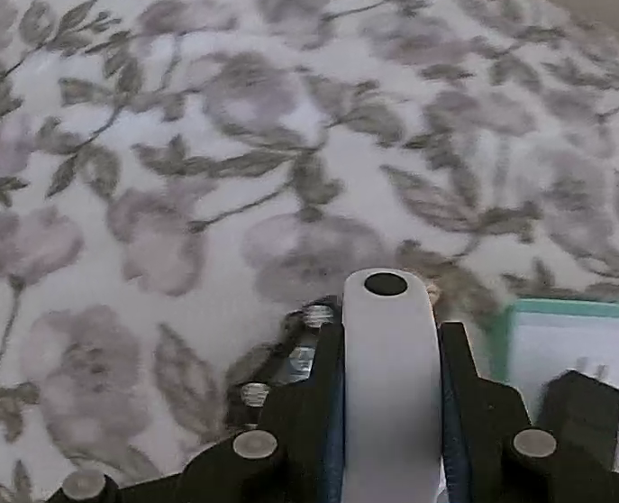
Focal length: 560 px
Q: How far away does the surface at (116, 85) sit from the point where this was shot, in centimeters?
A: About 31.4 centimeters.
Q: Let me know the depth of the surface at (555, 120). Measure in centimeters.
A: About 34.8 centimeters.
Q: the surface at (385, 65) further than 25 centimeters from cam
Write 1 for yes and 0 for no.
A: 1
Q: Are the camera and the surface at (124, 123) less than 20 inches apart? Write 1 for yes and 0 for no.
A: 1
